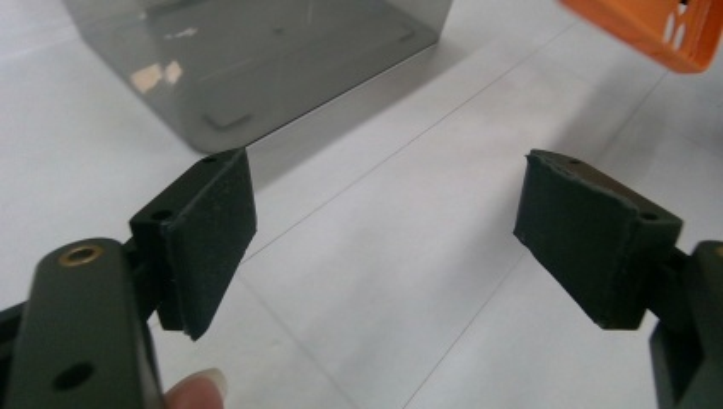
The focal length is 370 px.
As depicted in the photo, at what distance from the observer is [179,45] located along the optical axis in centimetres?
16.4

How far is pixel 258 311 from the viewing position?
0.159 m

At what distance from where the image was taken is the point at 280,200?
194mm

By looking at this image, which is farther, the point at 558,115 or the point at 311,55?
the point at 558,115

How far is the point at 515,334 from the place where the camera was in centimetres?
16.9

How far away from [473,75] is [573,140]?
0.289 ft

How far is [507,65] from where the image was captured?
0.993ft

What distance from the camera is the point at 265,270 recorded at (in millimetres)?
170

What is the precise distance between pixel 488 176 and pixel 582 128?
0.101 meters

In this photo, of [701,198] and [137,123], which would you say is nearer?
[137,123]

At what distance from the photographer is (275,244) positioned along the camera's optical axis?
179 millimetres

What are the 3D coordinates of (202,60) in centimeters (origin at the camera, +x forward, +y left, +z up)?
(17.8, 7.6, 6.9)

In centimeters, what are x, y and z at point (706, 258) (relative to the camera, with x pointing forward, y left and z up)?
(6.3, -6.0, -0.9)

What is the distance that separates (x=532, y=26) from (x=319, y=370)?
359 mm

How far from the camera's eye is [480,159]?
235 mm

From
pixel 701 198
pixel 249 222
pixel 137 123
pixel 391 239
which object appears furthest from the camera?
pixel 701 198

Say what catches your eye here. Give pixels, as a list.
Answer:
- orange case [655,29]

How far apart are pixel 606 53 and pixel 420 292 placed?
0.313 meters
